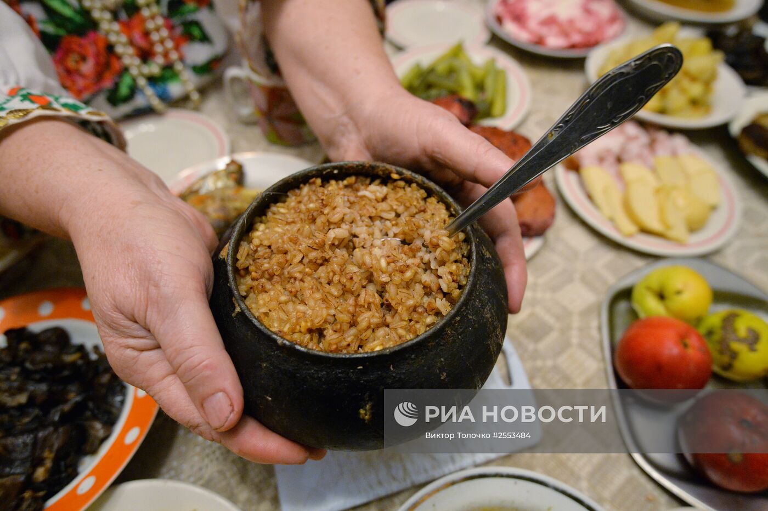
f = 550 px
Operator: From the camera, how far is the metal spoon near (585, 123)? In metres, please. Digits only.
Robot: 0.284
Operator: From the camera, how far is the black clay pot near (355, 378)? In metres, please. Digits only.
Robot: 0.273
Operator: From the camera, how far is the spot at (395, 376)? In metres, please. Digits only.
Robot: 0.276
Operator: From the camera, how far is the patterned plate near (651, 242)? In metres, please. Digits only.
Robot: 0.574
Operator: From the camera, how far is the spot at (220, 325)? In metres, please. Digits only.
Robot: 0.306
